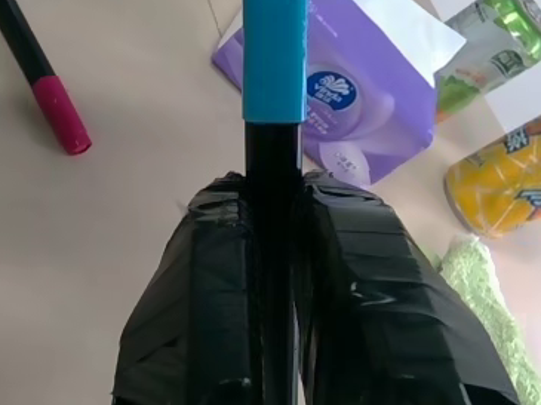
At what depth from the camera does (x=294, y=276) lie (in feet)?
0.295

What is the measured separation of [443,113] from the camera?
1.512 feet

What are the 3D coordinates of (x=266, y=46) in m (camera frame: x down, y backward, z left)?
(-0.024, -0.090, 0.001)

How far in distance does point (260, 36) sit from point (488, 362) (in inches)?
2.15

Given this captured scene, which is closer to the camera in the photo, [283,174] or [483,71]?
[283,174]

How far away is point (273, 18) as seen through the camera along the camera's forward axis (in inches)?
3.49

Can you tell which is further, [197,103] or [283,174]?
[197,103]

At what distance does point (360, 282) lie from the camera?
0.067 meters

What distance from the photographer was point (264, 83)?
0.299 feet

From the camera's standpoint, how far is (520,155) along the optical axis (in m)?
0.405

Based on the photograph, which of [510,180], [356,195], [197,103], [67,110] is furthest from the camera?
[510,180]

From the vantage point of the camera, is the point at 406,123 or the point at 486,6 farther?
the point at 486,6

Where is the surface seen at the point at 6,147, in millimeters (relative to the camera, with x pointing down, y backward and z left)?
(-20, -206, 96)

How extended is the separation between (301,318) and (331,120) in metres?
0.239

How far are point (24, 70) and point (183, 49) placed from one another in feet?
0.355

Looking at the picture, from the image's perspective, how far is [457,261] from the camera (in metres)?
0.332

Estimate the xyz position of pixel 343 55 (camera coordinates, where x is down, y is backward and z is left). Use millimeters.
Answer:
(-74, -294, -36)

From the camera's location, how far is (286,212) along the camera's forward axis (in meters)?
0.096

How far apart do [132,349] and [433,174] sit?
40.9 cm

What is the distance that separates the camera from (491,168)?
16.47 inches

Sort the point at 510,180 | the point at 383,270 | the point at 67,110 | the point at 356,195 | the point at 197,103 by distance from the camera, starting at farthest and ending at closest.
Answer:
the point at 510,180
the point at 197,103
the point at 67,110
the point at 356,195
the point at 383,270

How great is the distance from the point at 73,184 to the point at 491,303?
0.731 feet

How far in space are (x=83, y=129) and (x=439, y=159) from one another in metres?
0.319
